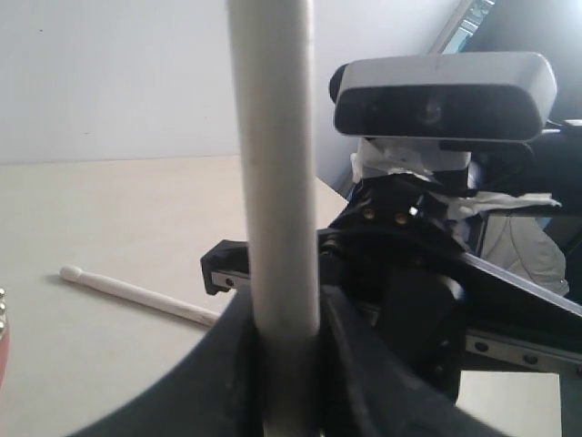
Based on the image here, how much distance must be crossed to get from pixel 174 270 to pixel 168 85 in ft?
0.943

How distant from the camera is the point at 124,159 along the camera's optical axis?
2.231 ft

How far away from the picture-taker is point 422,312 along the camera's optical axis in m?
0.152

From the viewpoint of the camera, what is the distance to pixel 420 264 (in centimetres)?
16.9

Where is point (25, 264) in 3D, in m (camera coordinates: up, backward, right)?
(-0.063, -0.427, -0.249)

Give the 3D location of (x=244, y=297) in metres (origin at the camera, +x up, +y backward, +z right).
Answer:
(-0.023, -0.104, -0.011)

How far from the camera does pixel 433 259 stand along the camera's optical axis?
16.6 centimetres

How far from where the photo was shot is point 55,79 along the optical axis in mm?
519

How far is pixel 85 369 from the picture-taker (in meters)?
0.366

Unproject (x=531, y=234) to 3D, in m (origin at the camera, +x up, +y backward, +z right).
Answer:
(-0.116, -1.441, 0.772)

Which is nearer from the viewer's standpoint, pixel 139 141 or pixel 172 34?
pixel 172 34

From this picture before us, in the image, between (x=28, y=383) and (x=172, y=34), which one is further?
(x=172, y=34)

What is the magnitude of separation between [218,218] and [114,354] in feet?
0.996

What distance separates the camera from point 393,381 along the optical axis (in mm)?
74

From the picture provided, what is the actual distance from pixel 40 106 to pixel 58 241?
0.169m

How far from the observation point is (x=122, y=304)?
442 millimetres

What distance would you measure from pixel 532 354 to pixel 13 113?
548 mm

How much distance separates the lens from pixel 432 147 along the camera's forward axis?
18.1 cm

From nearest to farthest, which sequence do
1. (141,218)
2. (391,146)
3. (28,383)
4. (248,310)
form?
(248,310) → (391,146) → (28,383) → (141,218)

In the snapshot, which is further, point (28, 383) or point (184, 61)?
point (184, 61)

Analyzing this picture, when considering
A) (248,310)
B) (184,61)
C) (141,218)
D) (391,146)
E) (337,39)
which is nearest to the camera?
(248,310)

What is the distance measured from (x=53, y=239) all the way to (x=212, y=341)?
44.9 centimetres

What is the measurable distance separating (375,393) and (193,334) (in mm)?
413
